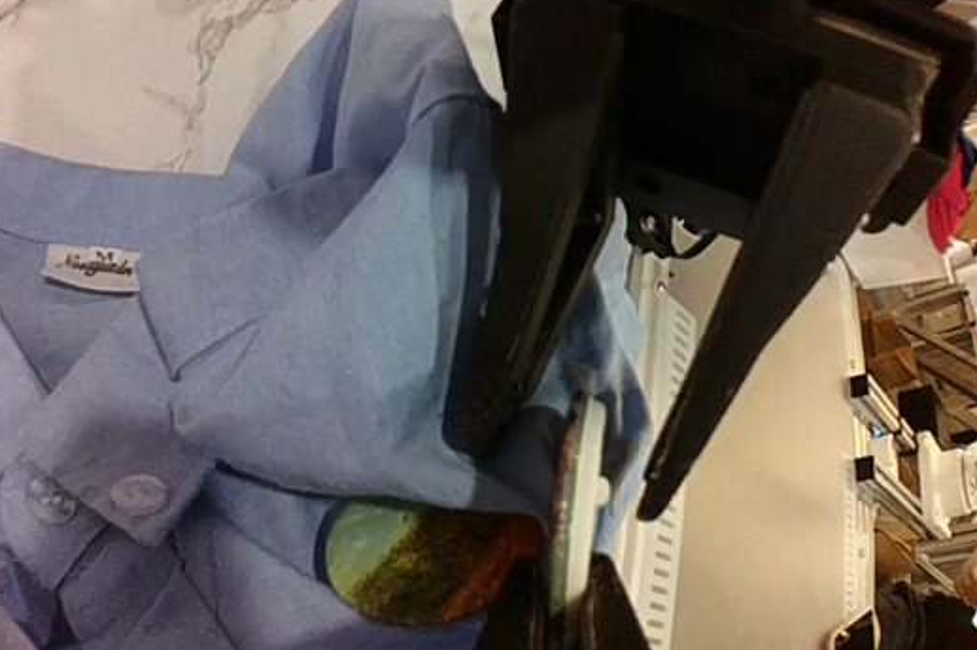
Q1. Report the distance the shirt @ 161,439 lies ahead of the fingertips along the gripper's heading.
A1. Roughly 0.030 metres

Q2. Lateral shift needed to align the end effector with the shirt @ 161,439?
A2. Left by 0.089 metres

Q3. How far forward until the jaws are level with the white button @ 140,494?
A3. Roughly 0.018 metres

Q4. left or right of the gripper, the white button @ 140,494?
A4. Left

